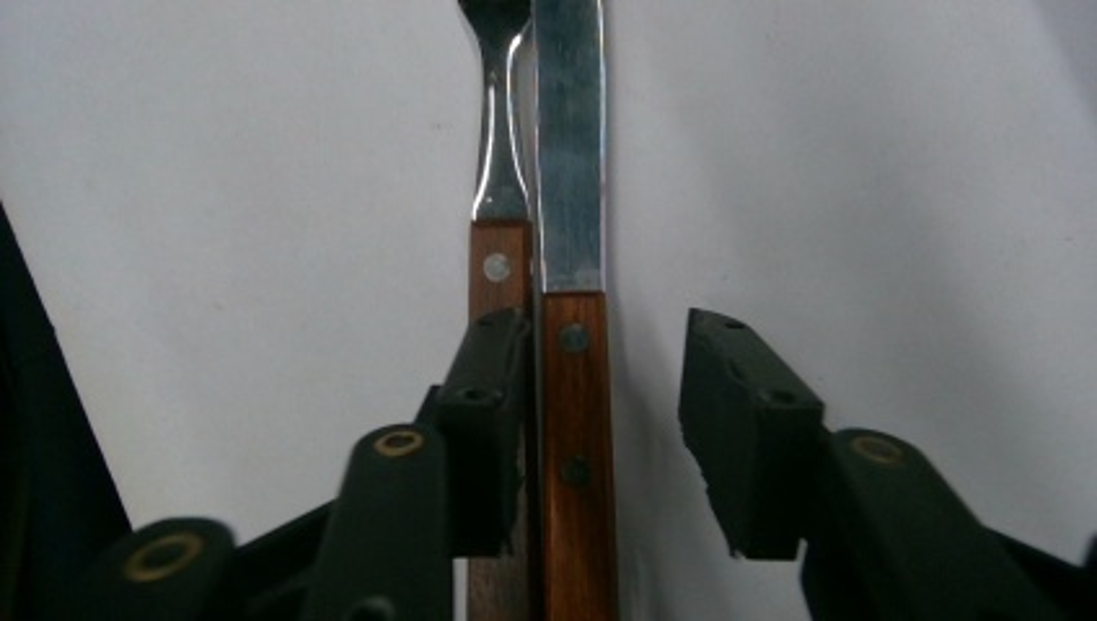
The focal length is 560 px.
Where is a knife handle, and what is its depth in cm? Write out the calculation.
Position in the image: (580, 542)
Edge pixels: (543, 457), (611, 455)
Size in the image = sqrt((611 - 543)^2 + (457 - 455)^2) = 68 px
Physical size ≈ 1.1 cm
Depth = focal length * physical size / size in the image = 560 * 1.1 / 68 = 9.1 cm
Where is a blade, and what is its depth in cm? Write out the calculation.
Position in the image: (578, 161)
Edge pixels: (539, 146), (603, 145)
Size in the image = sqrt((603 - 539)^2 + (146 - 145)^2) = 64 px
Physical size ≈ 1.4 cm
Depth = focal length * physical size / size in the image = 560 * 1.4 / 64 = 12.2 cm
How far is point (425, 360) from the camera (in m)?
0.125
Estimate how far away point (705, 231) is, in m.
0.120
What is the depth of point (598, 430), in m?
0.095
